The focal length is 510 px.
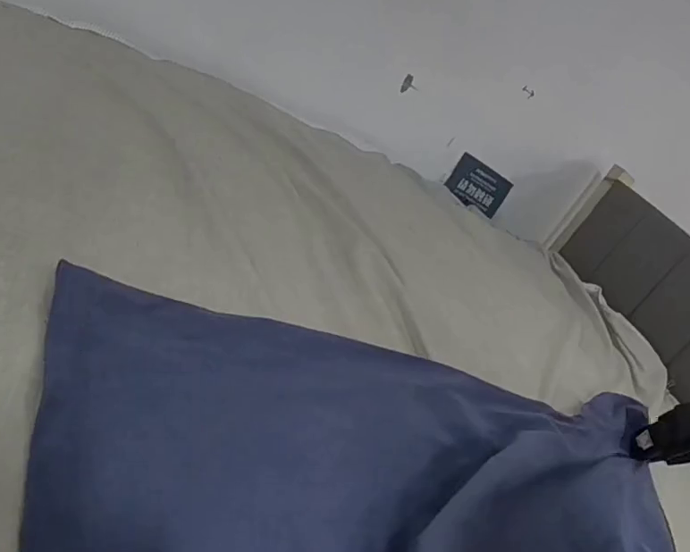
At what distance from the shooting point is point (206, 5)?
91.3 centimetres

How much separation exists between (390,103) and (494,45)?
0.945 feet

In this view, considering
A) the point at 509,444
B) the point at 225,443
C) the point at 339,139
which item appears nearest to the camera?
the point at 225,443

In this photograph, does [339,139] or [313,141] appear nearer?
[313,141]

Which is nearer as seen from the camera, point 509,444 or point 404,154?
point 509,444

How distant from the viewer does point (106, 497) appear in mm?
162

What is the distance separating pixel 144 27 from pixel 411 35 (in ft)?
1.806

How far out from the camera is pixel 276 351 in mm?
290

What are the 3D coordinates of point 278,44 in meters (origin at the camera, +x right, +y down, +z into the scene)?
(-0.119, -0.486, 0.991)

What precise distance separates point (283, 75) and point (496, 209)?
0.643 m

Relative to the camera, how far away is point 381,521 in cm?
23.2

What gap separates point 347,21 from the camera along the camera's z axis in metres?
0.998

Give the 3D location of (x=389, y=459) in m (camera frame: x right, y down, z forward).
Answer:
(0.027, 0.101, 0.271)

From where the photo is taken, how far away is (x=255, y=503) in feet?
0.653

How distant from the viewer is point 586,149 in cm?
128.3

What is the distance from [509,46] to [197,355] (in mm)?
1127

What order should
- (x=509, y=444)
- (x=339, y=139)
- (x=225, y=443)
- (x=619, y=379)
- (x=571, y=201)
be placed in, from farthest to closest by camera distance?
(x=571, y=201), (x=339, y=139), (x=619, y=379), (x=509, y=444), (x=225, y=443)

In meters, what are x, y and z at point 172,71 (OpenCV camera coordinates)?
(-0.270, -0.351, 0.775)

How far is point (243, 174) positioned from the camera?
0.510 meters

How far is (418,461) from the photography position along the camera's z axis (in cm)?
28.3

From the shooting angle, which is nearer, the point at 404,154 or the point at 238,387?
the point at 238,387

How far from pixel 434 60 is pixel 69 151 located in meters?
0.922

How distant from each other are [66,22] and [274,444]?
0.997 meters
